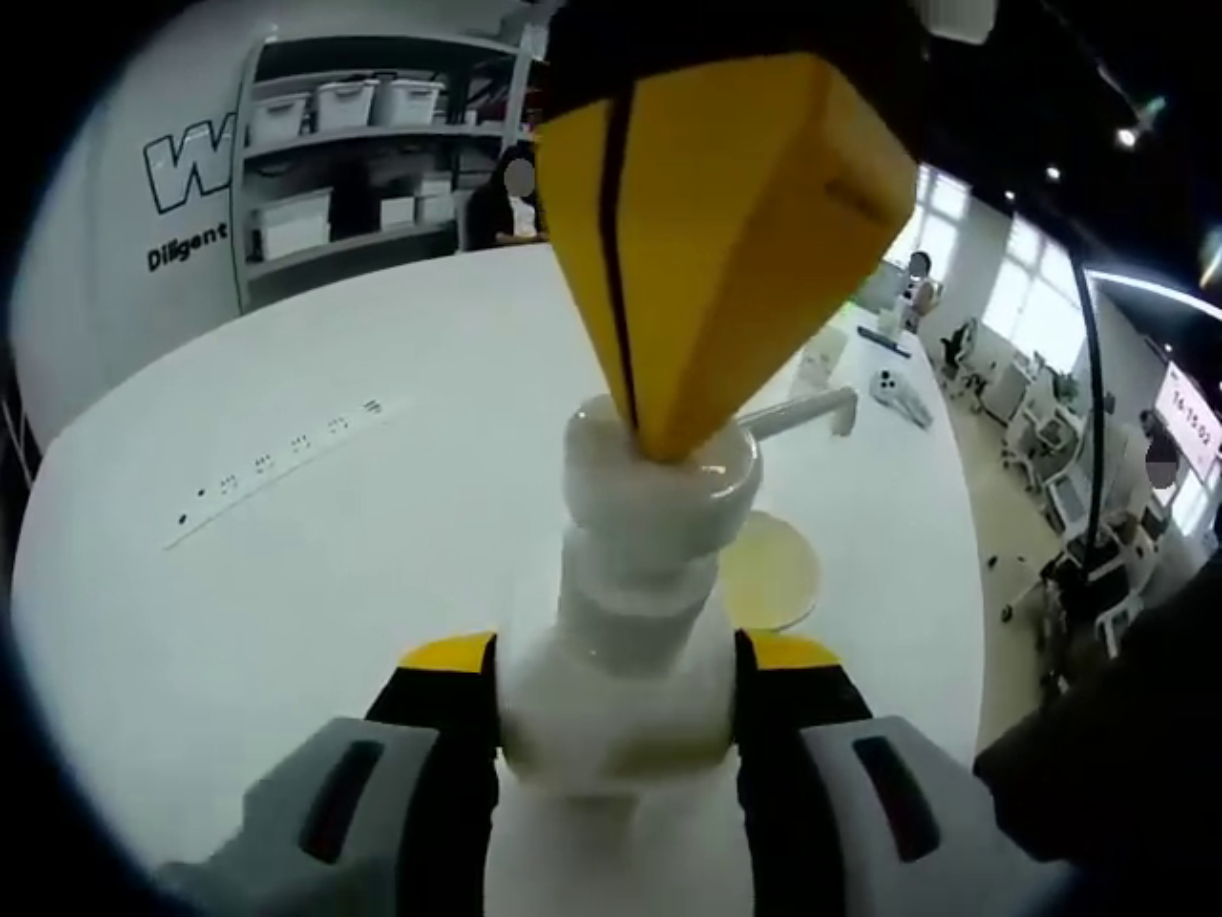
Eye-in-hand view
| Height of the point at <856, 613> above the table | 0.0 in |
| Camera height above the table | 8.6 in |
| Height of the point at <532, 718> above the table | 4.7 in |
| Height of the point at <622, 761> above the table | 4.4 in |
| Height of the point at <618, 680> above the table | 5.0 in |
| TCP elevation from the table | 4.0 in |
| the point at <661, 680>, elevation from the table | 4.9 in |
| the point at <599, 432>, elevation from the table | 7.1 in |
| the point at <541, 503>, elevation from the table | 0.0 in |
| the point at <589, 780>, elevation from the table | 4.0 in |
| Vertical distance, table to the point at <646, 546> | 6.7 in |
